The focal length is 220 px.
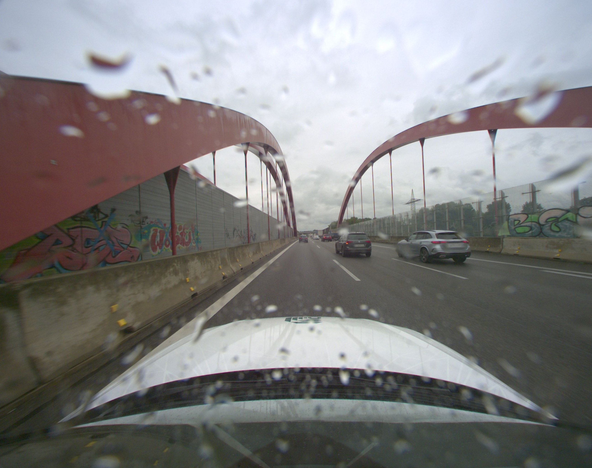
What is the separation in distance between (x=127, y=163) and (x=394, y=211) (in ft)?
123

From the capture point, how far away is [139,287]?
149 inches

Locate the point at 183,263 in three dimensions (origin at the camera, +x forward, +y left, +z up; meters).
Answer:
(5.20, 2.73, -0.72)

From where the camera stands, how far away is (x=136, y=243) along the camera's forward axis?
7.41 metres

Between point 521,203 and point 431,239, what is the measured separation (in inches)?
319

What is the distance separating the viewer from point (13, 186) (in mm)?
2935

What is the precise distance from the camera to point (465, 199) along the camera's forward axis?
60.6 ft

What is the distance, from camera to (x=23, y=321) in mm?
2211

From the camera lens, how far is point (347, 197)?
74102 millimetres

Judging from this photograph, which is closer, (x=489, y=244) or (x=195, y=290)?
(x=195, y=290)

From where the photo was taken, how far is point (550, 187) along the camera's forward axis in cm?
1207

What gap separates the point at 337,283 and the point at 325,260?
19.9 feet

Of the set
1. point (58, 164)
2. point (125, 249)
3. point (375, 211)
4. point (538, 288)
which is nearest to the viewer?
point (58, 164)

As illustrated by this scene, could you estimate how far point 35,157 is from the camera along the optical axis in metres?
3.20

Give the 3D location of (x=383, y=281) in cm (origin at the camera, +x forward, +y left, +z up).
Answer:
(695, -262, -152)

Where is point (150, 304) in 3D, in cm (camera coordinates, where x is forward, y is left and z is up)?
(390, 264, -125)

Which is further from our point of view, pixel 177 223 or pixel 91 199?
pixel 177 223

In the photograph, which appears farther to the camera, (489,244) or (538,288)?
(489,244)

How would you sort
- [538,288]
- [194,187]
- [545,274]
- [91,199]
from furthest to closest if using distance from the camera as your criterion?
[194,187], [545,274], [538,288], [91,199]

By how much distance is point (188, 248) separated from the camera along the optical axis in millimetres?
10563

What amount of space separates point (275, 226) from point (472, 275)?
35937 mm

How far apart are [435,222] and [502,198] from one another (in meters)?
7.94

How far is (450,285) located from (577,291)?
2.68 meters
